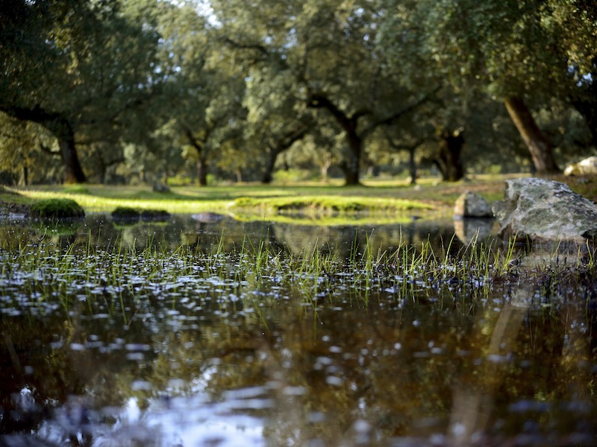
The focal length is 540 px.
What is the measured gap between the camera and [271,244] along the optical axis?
11557 millimetres

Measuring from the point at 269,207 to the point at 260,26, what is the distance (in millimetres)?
20745

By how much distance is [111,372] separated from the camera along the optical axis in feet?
12.8

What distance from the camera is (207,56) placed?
138 feet

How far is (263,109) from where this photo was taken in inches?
1608

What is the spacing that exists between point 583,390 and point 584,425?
0.58 m

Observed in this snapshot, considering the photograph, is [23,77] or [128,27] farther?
[128,27]

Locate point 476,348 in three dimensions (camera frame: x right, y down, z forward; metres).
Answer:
(1.49, 1.04, 4.52)

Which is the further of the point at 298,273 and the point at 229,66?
the point at 229,66

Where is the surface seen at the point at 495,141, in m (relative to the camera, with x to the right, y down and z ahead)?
(20.43, -8.46, 56.02)

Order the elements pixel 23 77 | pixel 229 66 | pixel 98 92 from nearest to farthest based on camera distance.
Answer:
pixel 23 77, pixel 98 92, pixel 229 66

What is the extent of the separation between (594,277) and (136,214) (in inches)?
652

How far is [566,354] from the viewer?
4.42 metres

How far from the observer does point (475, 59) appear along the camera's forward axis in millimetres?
26423

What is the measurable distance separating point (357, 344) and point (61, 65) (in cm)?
1980

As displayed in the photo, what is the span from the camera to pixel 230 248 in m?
10.7

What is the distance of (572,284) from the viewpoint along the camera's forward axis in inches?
277

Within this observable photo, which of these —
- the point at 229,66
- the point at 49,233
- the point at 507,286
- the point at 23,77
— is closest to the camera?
the point at 507,286

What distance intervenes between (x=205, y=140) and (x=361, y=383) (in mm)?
55852

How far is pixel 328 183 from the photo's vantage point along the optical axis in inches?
2834

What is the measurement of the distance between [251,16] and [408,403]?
39985mm

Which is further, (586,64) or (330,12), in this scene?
(330,12)

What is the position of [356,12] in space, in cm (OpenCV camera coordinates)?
(428, -1564, 4005)
